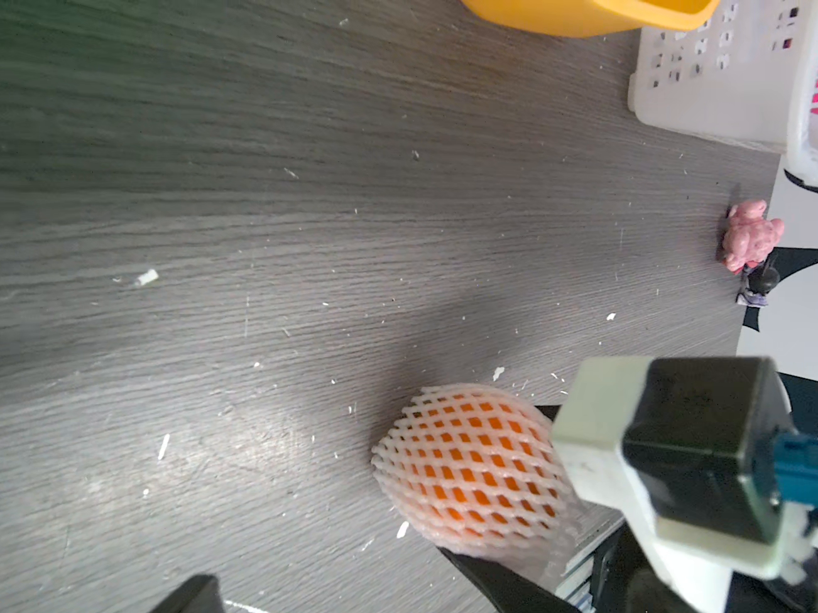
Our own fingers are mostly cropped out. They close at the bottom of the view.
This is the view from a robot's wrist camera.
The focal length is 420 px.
Query: The white basket seen at (781, 80) on the left side of the tool?
Result: No.
Query: Still short of the white basket seen at (781, 80) after the jaws advance 0.3 m straight ahead?
Result: No.
